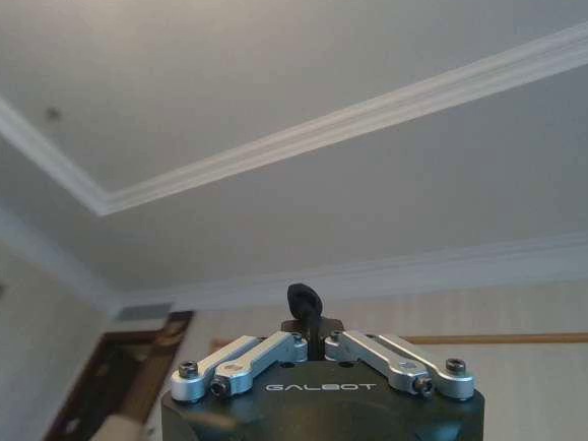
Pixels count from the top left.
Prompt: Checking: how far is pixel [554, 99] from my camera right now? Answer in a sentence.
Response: Pixel [554, 99] lies at roughly 156.9 centimetres from the camera.

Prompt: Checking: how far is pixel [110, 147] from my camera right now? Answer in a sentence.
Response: Pixel [110, 147] lies at roughly 253.7 centimetres from the camera.

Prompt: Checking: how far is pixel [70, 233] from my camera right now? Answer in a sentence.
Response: Pixel [70, 233] lies at roughly 332.5 centimetres from the camera.

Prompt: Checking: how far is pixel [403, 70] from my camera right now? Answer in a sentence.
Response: Pixel [403, 70] lies at roughly 172.5 centimetres from the camera.

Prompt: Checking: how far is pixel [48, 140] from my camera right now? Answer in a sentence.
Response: Pixel [48, 140] lies at roughly 259.4 centimetres from the camera.

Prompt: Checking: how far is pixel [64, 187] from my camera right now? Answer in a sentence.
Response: Pixel [64, 187] lies at roughly 274.0 centimetres from the camera.

